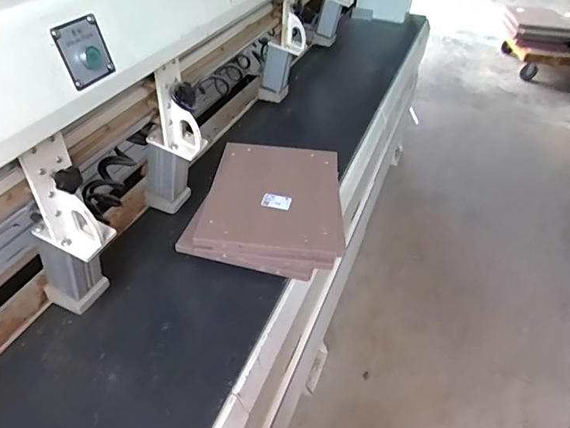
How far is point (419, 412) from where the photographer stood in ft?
5.225

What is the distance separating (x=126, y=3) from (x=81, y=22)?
0.325 feet

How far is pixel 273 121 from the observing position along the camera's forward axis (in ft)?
5.118

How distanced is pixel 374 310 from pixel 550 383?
0.691 m

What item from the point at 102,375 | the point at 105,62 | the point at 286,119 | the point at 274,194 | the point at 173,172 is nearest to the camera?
the point at 105,62

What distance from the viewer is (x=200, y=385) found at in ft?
2.412

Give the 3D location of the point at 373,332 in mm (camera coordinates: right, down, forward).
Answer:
(360, 487, 1843)

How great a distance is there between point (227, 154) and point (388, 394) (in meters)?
1.116

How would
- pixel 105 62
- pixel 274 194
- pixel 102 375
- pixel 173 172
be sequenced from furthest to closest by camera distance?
1. pixel 274 194
2. pixel 173 172
3. pixel 102 375
4. pixel 105 62

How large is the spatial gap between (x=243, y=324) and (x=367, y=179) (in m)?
0.957

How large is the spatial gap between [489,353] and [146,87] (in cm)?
165.6

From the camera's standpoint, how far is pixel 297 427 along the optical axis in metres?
1.462

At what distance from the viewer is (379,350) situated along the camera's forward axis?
1.784 meters

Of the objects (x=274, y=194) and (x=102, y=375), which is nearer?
(x=102, y=375)

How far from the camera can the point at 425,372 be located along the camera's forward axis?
1.727 m

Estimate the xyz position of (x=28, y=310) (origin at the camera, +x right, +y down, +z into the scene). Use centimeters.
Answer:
(-65.8, 24.6, 112.3)

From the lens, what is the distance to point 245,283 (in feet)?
2.916

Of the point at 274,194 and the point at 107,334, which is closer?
the point at 107,334

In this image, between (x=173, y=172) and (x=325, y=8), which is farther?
(x=325, y=8)

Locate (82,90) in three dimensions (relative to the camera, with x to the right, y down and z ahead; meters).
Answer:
(-0.250, -0.152, 0.543)

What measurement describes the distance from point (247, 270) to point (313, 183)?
25.8cm

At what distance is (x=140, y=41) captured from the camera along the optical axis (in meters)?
0.643

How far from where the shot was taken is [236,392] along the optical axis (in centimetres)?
74.1
